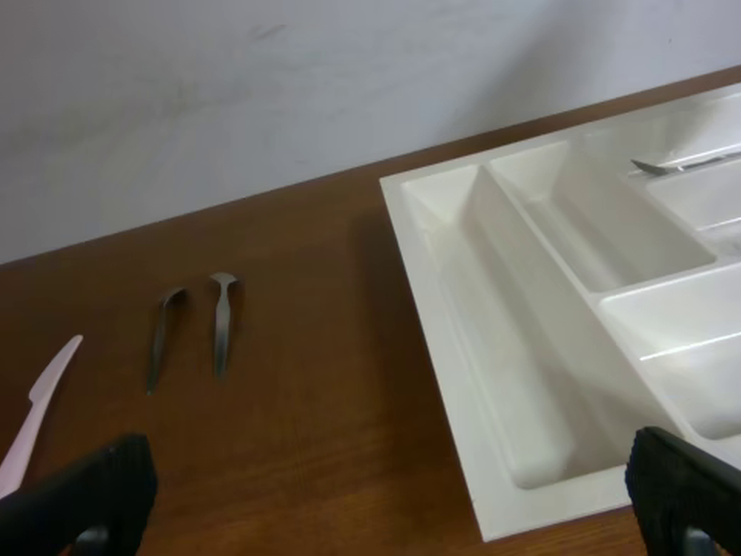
A list of the two items meant to run from left to right was accidentally written right to left. Which item heads that mistaken list, the metal utensil at 219,277 or the pale pink knife at 8,479? the metal utensil
Assuming the lens faces north, is the pale pink knife at 8,479 west or east of the metal utensil at 219,277? west
